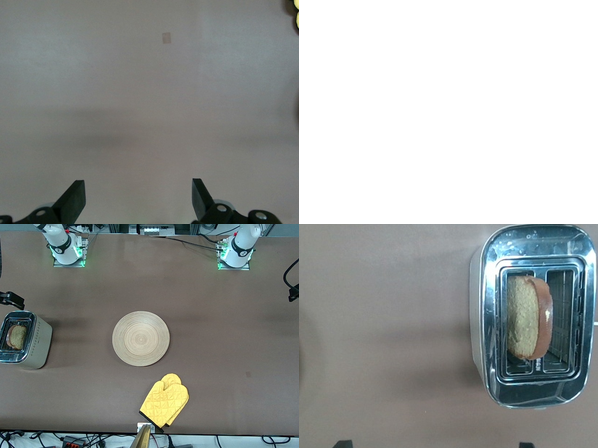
Query: Distance from camera: which is greater, the point at 531,309 or the point at 461,375?
(a) the point at 531,309 (b) the point at 461,375
Result: b
Query: Let me know whether the point at 450,396 is farther from the camera than 1000 mm.
(a) Yes (b) No
Result: b
Query: I need the actual distance from the toaster @ 535,244 to the point at 450,396, not the on-screen one.
(a) 238 mm (b) 349 mm
Result: b
